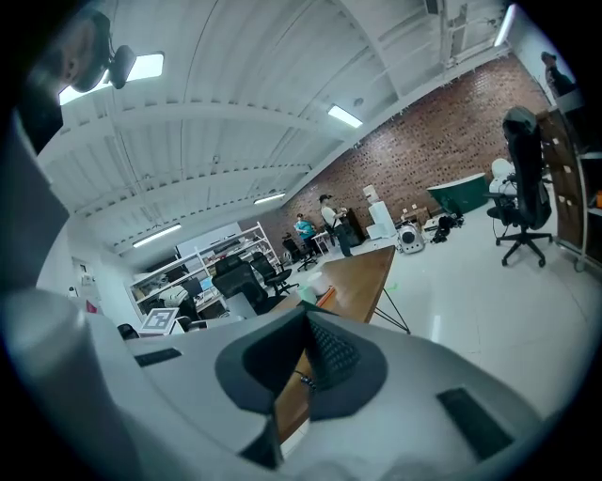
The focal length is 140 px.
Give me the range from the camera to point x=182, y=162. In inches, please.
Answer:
Maybe 61.5 in.
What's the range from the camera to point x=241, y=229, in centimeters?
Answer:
Roughly 466.6 cm.
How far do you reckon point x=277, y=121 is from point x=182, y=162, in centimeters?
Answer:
Roughly 151.3 cm.
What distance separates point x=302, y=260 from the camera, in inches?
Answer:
Around 181.6 in.
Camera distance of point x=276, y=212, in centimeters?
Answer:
I'd say 495.1 cm.
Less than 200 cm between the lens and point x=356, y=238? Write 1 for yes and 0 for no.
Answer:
0
